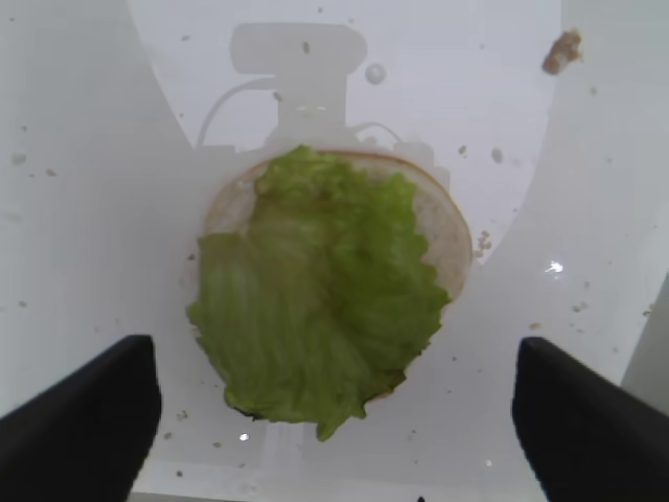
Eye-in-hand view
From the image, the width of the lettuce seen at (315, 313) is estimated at 9 centimeters.
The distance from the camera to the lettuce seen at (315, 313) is 16 centimeters.
